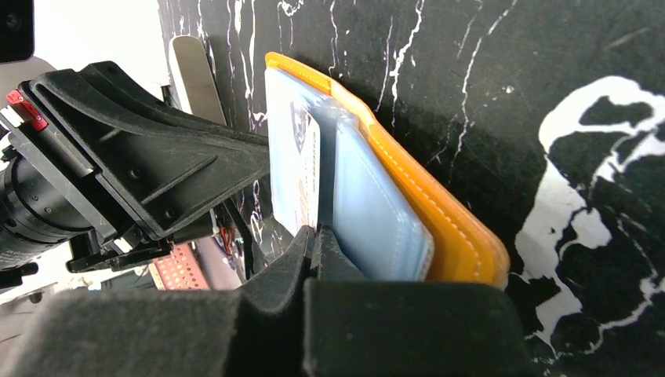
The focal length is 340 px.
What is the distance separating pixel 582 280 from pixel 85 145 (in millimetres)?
213

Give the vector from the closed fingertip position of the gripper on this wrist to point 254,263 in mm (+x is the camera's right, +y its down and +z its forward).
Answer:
(-76, 58, 212)

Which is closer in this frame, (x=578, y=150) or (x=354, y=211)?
(x=578, y=150)

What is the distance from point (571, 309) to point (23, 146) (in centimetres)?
23.4

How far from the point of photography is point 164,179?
195mm

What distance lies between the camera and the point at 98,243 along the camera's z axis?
1.085ft

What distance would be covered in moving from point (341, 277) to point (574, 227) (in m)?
0.055

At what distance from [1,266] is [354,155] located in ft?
0.854

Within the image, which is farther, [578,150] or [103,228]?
[103,228]

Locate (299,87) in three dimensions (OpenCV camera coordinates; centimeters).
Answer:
(-1.4, -4.6, 14.8)

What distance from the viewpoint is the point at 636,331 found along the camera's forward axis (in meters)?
0.070

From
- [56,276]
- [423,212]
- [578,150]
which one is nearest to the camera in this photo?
[578,150]

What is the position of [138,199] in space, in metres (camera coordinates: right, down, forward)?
(-0.108, 0.004, 0.187)

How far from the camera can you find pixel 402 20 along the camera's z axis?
0.104m

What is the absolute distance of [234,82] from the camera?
26.0cm

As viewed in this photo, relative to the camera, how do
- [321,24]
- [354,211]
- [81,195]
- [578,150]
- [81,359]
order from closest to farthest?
[81,359]
[578,150]
[354,211]
[321,24]
[81,195]

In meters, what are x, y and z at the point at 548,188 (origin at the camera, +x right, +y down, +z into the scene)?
(0.050, -0.001, 0.078)

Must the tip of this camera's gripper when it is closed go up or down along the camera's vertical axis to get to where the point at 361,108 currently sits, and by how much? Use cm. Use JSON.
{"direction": "up", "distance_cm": 4.7}

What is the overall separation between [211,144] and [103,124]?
0.056 meters

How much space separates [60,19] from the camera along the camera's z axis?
1.557 feet

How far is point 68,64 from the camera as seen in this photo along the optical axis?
1.664 ft

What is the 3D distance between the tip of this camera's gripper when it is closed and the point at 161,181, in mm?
105

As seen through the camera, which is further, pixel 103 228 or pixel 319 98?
pixel 103 228

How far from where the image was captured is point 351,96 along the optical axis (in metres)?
0.127

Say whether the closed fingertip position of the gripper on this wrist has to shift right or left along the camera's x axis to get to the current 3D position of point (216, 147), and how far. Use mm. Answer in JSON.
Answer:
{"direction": "left", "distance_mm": 58}

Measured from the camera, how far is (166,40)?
0.479 m

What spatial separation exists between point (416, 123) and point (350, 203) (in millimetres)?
36
